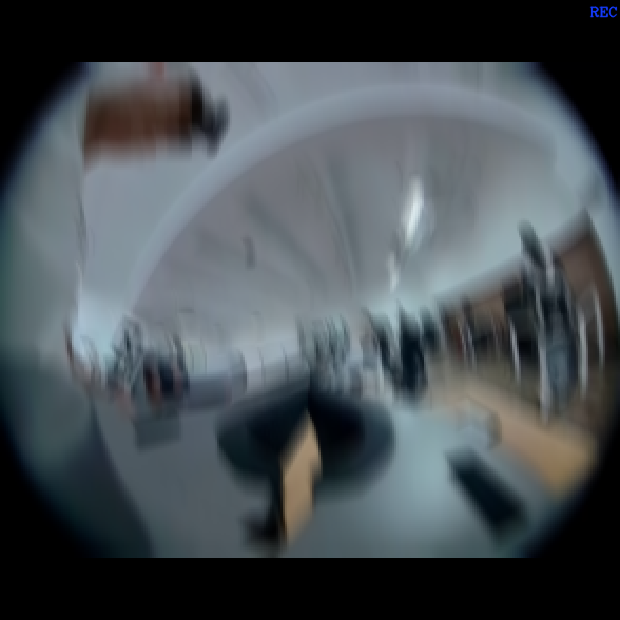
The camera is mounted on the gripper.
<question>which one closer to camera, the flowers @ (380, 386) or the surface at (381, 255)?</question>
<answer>The flowers @ (380, 386) is closest.</answer>
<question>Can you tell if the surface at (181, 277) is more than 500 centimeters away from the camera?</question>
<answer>No.</answer>
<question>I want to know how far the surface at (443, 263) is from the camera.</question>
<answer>Depth: 314 centimeters.</answer>
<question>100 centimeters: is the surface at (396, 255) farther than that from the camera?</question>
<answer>Yes.</answer>
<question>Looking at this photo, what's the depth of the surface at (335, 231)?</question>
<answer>Somewhere near 281 centimeters.</answer>
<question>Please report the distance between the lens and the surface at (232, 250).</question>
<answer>About 300 centimeters from the camera.</answer>
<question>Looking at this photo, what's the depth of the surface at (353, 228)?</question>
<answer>291 centimeters, roughly.</answer>
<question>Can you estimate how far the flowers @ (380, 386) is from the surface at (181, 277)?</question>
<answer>About 482 centimeters apart.</answer>
